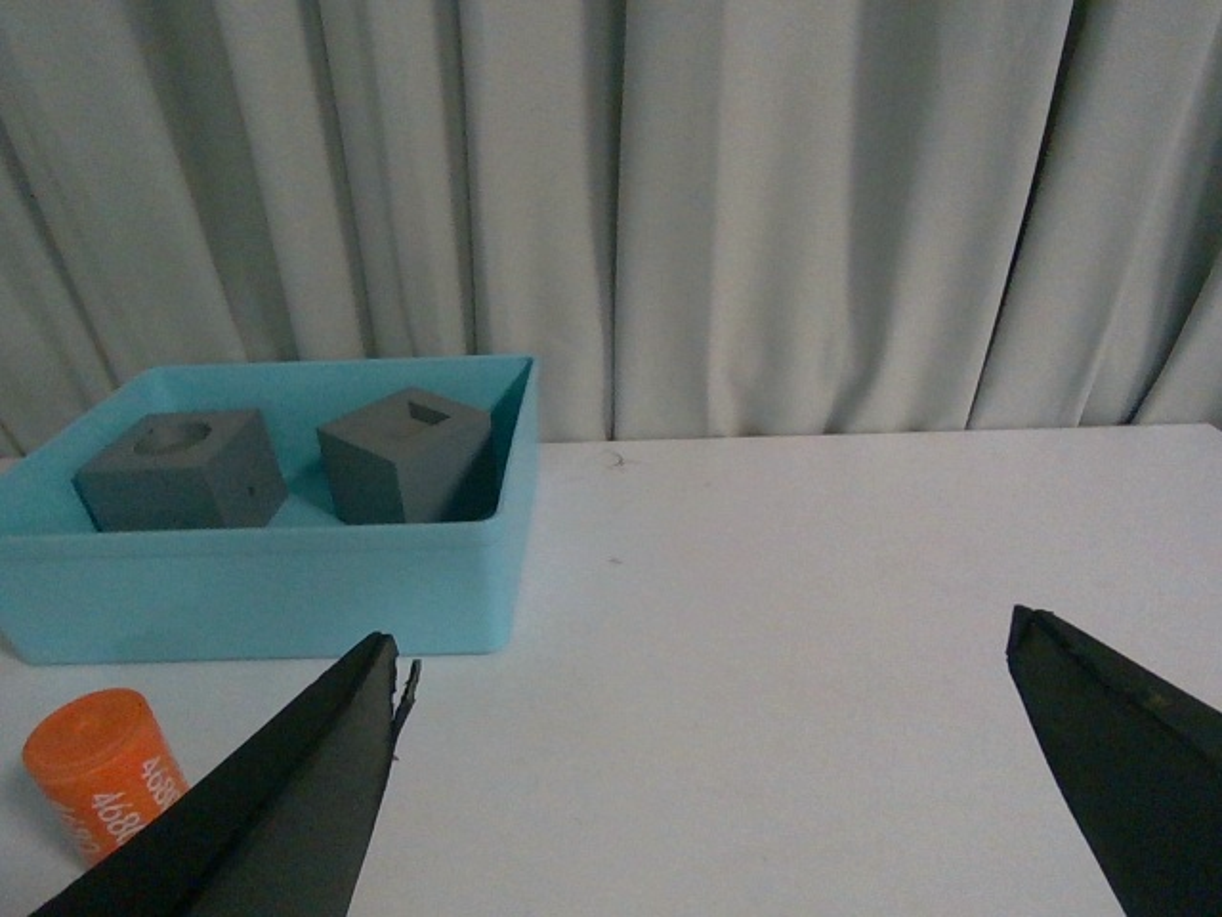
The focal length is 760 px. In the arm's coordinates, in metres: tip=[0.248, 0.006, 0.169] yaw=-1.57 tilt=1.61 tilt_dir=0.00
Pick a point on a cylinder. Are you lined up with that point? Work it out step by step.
Cylinder: at (105, 770)
Spot straight below the gripper: below the picture
Offset right in the picture ≈ -0.222 m
Offset up in the picture ≈ 0.139 m
Picture right, in the arm's axes = (cos(yaw), sin(yaw)) = (cos(-1.57), sin(-1.57)) = (0.001, -1.000)
Picture up, in the arm's axes = (-sin(yaw), cos(yaw)) = (1.000, 0.001)
Move = offset right × picture right + offset up × picture up = -0.222 × (0.001, -1.000) + 0.139 × (1.000, 0.001) = (0.139, 0.222) m
Goal = tip + move = (0.248, 0.006) + (0.139, 0.222) = (0.387, 0.228) m
Distance to move = √(0.139² + 0.222²) = 0.262 m
Lined up (within 0.02 m)? 0.262 ≥ 0.02, so no
